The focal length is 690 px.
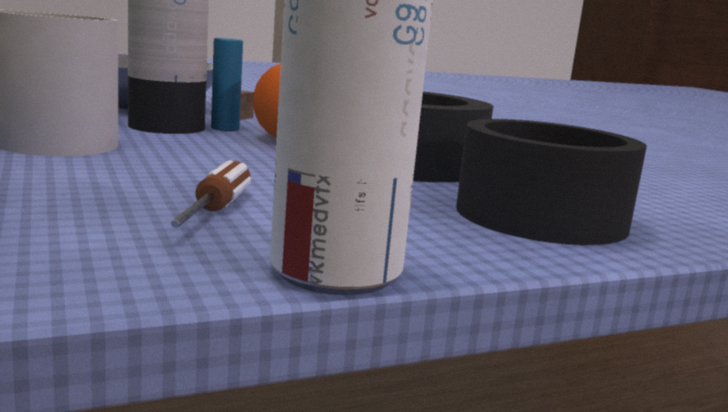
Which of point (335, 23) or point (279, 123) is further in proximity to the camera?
point (279, 123)

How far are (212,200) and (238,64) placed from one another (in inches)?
9.70

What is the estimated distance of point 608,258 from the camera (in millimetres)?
326

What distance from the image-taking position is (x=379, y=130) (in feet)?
0.778

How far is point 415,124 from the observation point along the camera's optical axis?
0.819 ft

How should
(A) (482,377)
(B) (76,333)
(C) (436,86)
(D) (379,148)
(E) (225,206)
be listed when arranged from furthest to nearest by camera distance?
(A) (482,377)
(C) (436,86)
(E) (225,206)
(D) (379,148)
(B) (76,333)

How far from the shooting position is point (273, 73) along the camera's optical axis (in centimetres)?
51.9

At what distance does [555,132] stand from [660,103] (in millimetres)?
924

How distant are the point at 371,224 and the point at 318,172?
0.027 metres

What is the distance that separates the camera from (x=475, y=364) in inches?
62.07

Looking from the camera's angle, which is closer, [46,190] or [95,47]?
[46,190]

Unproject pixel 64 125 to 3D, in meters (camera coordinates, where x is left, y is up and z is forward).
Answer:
(0.184, 0.049, 0.424)

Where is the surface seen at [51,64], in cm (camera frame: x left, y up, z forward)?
(18.7, 8.4, 41.2)

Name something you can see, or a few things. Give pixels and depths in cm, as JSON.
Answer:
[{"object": "screwdriver", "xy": [217, 190], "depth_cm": 33.5}, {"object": "cylinder", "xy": [227, 84], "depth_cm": 55.4}]

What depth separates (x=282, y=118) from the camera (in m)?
0.248

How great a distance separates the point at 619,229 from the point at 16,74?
355mm

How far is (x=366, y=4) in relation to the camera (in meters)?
0.224

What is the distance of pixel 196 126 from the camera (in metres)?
0.544
